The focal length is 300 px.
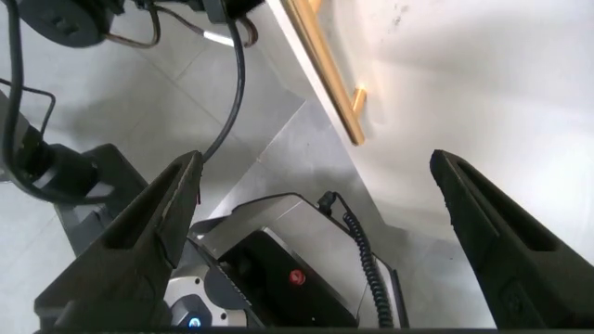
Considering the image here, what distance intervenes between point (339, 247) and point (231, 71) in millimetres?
466

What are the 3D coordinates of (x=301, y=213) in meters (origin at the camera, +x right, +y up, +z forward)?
(0.011, -0.100, 0.649)

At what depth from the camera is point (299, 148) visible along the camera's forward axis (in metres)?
0.89

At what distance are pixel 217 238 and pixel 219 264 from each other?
85 mm

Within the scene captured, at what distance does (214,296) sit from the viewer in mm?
487

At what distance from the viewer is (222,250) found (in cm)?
61.4

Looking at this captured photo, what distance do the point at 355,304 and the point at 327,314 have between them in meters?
0.06

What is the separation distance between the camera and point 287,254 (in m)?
0.62

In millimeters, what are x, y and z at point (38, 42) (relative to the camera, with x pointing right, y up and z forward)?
(-418, 203, 493)

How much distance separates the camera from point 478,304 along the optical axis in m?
0.60

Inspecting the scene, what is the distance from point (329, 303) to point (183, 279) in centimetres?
27.8

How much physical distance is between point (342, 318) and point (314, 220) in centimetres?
19.3

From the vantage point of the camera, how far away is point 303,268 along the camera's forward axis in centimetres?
61.3

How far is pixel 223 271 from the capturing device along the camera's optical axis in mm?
539

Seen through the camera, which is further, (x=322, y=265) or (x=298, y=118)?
(x=298, y=118)

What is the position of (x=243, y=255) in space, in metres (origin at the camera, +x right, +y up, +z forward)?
(-0.106, -0.180, 0.618)

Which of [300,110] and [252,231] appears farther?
[300,110]

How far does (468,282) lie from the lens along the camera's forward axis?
2.020 ft

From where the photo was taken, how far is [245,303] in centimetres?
51.9

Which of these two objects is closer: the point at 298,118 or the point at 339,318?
the point at 339,318

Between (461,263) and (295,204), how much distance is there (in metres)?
0.37
